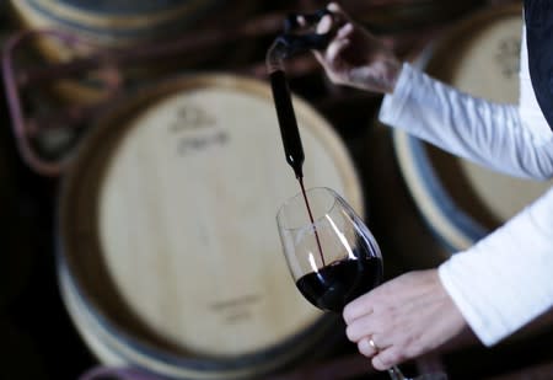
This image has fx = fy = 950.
Input: Going by depth from the camera, is the surface at (74,265) the nearer one relative to the red wine in glass at (341,282)?
(1) Yes
(2) No
Output: (2) No
Input: I'd like to know the distance between the red wine in glass at (341,282) and the surface at (230,235).
(1) 19.2 centimeters
(2) 11.6 centimeters
(3) 53.1 centimeters
(4) 32.0 centimeters
Output: (4) 32.0 centimeters
Input: is the wine glass bowl at (328,249) further away than 200 centimeters from cam
(1) No
(2) Yes
Output: (1) No
Input: what depth is the surface at (230,235) at
(1) 55.9 centimeters
(2) 115.5 centimeters
(3) 80.3 centimeters
Output: (2) 115.5 centimeters
Input: What is the distance between the camera and the surface at (318,161)?
(1) 119.1 centimeters
(2) 58.8 centimeters
Output: (1) 119.1 centimeters
Input: The surface at (0,311): less than 200 centimeters from camera?
(1) Yes
(2) No
Output: (1) Yes
